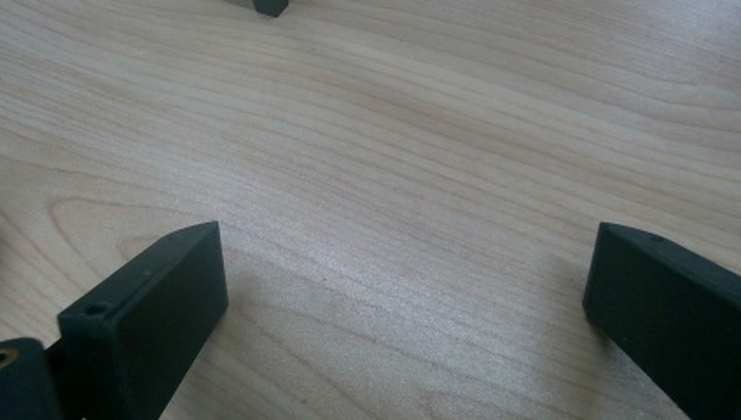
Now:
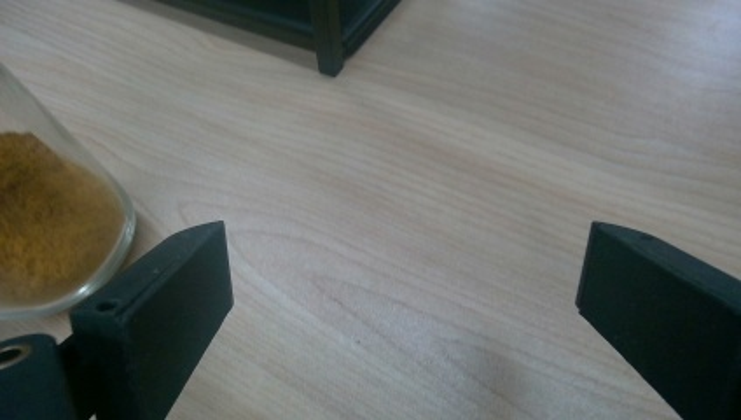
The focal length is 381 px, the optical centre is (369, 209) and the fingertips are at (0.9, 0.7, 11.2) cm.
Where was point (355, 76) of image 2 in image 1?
[304, 14]
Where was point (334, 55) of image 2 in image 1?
out of view
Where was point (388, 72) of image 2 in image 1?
[349, 8]
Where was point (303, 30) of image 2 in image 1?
out of view
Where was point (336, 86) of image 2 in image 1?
[278, 29]
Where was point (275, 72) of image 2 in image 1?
[197, 13]
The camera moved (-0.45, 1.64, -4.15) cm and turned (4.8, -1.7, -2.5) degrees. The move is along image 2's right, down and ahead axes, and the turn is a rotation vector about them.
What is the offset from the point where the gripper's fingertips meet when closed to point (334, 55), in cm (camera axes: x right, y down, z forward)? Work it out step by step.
Same point in image 1: out of view, so can't triangulate
Depth by eye ≈ 13.0 cm
Right of the camera = (x − centre x) × depth / focal length = (334 − 369) × 13.0 / 381 = -1.2 cm
Down from the camera = (y − centre y) × depth / focal length = (55 − 209) × 13.0 / 381 = -5.3 cm
Offset = (right, down, depth) − fingertips = (-1.2, -5.3, 13.0) − (0.9, 0.7, 11.2) = (-2.1, -6.0, 1.8) cm
Between the fingers? no
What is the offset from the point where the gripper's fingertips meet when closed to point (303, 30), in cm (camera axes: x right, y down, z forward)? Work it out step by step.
Same point in image 1: out of view, so can't triangulate
Depth by eye ≈ 13.5 cm
Right of the camera = (x − centre x) × depth / focal length = (303 − 369) × 13.5 / 381 = -2.3 cm
Down from the camera = (y − centre y) × depth / focal length = (30 − 209) × 13.5 / 381 = -6.3 cm
Offset = (right, down, depth) − fingertips = (-2.3, -6.3, 13.5) − (0.9, 0.7, 11.2) = (-3.2, -7.0, 2.3) cm
Between the fingers? no
